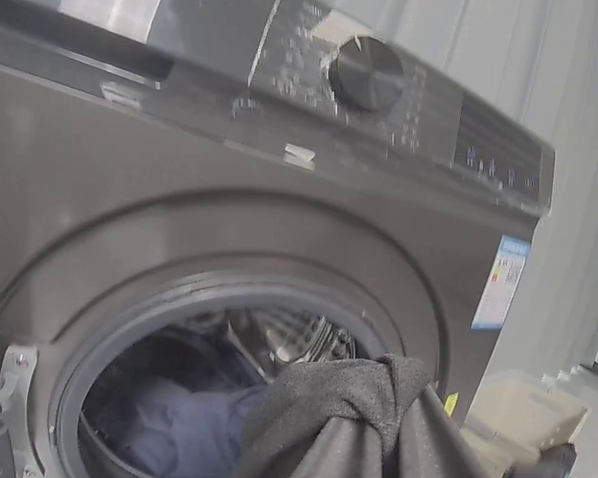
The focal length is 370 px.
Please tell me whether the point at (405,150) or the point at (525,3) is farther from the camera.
the point at (525,3)
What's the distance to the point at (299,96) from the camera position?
0.245 m
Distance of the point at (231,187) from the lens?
0.258 m
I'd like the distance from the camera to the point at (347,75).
0.244 m
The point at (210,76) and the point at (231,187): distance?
0.076 m
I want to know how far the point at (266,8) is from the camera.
0.228 m
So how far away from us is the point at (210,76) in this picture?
0.224 m
